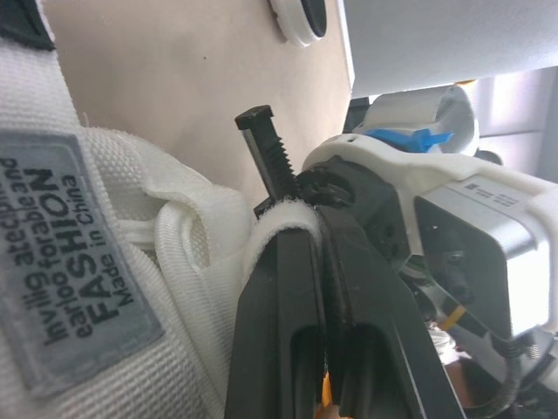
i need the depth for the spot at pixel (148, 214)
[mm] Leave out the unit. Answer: 85
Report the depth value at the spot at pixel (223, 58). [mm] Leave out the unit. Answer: 202
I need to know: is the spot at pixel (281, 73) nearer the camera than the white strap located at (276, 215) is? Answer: no
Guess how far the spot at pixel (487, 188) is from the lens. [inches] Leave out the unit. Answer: 4.3
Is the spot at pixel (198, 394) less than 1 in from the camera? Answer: no
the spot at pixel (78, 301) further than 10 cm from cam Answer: no
